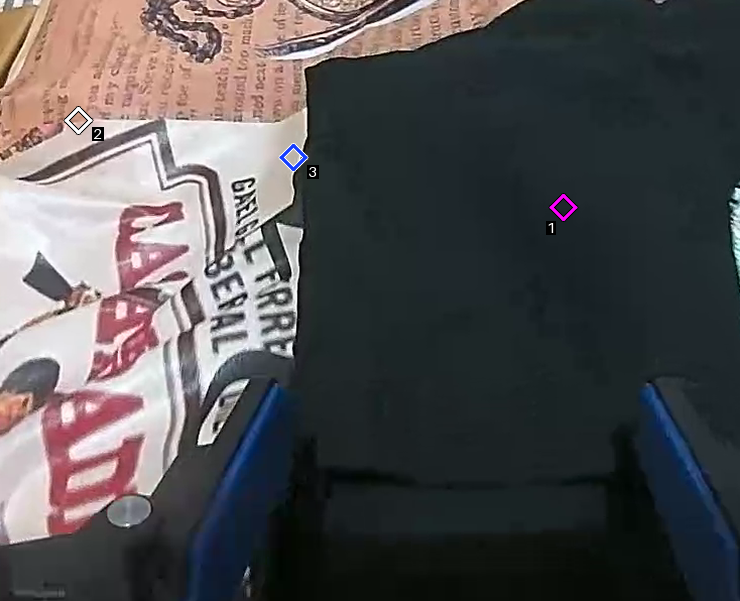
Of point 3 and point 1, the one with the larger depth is point 3.
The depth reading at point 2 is 318 mm.
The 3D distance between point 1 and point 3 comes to 167 mm.
